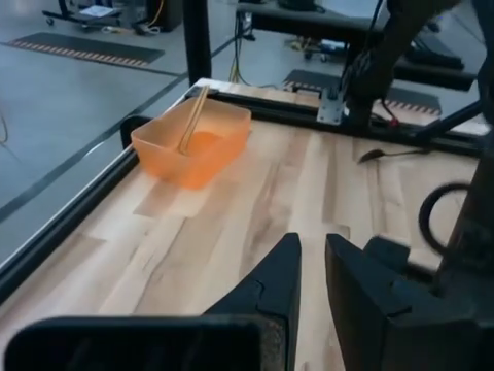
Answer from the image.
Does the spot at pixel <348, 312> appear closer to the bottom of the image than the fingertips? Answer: Yes.
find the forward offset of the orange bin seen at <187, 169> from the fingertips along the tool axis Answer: Roughly 37.8 cm.
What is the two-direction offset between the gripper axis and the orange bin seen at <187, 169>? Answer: 15.3 cm left; 8.7 cm down.
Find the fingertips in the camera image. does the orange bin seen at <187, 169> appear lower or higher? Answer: Higher.
